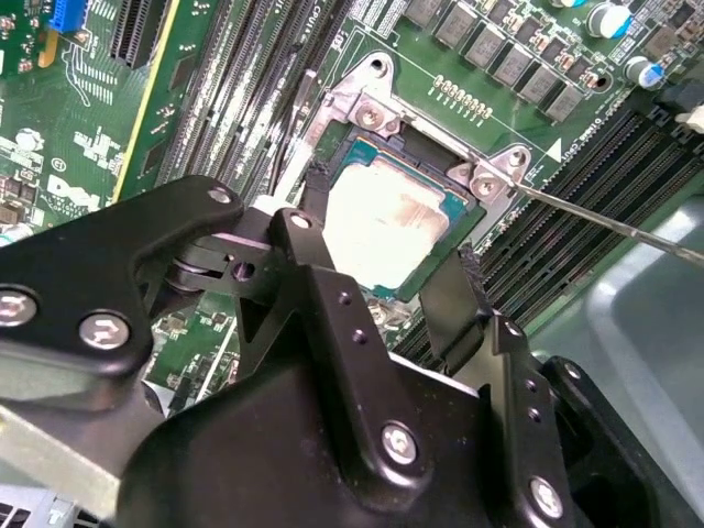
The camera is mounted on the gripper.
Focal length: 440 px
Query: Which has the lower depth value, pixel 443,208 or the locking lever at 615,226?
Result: The locking lever at 615,226.
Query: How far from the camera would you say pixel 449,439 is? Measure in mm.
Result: 76 mm.
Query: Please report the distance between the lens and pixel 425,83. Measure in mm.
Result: 136 mm.
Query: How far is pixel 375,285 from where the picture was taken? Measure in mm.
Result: 174 mm.
